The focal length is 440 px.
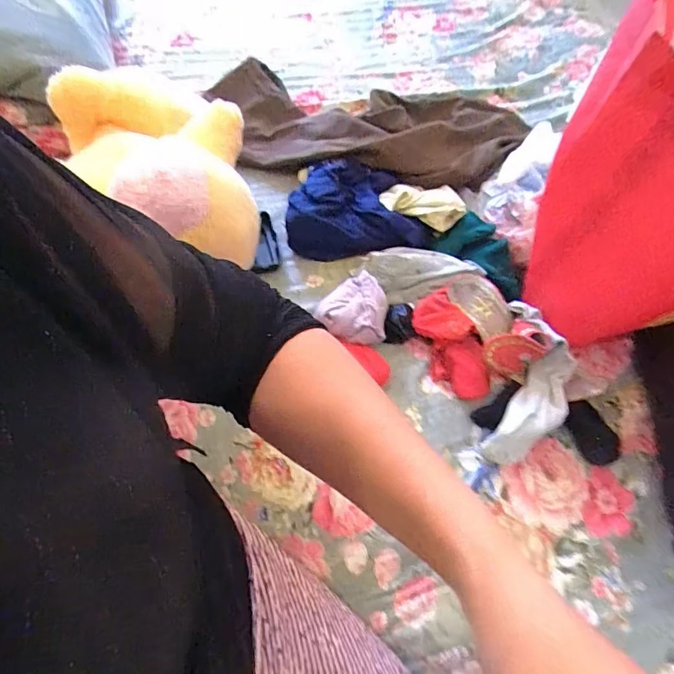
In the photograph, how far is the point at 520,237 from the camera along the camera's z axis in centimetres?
59.5

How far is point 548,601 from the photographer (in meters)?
0.202

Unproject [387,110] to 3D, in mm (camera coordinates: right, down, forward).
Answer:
(79, -352, 682)

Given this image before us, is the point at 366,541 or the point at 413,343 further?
the point at 413,343

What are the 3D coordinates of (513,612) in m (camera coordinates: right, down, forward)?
(0.081, 0.127, 0.203)

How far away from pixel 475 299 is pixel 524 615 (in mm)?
400

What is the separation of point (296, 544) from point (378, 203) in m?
0.448

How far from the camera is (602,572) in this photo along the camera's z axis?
448 millimetres

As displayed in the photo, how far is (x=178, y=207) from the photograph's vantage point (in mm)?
410

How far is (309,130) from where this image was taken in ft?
2.411

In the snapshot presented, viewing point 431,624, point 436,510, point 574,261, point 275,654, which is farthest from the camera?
point 574,261

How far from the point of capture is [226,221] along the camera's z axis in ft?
1.428

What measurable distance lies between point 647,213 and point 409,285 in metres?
0.267

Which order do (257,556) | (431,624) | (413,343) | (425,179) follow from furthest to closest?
(425,179), (413,343), (431,624), (257,556)

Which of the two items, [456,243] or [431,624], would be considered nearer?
[431,624]

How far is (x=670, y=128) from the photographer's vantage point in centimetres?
33.9

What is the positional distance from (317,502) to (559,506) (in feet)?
0.868

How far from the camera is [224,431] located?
1.722 feet

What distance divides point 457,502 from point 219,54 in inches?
69.51

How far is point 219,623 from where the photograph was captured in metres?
0.316

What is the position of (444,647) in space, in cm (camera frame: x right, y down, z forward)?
(10.5, 30.5, 43.2)

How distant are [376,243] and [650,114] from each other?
13.16 inches
